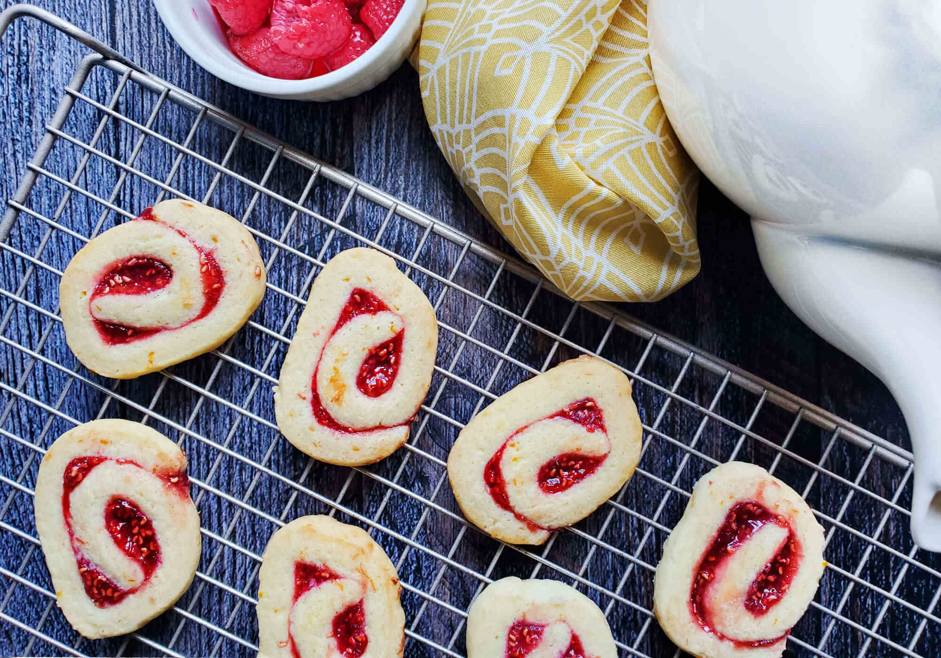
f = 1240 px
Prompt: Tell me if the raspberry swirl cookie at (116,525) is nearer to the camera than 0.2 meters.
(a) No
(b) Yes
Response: a

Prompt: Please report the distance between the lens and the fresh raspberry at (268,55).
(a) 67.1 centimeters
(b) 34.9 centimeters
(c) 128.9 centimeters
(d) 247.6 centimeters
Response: b

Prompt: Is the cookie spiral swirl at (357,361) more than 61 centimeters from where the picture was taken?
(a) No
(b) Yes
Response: a

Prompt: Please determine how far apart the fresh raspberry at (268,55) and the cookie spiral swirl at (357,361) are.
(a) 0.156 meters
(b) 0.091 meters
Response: b

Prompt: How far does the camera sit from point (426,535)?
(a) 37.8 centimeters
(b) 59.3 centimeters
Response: a

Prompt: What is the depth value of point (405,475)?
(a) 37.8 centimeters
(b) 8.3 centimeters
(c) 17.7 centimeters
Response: a

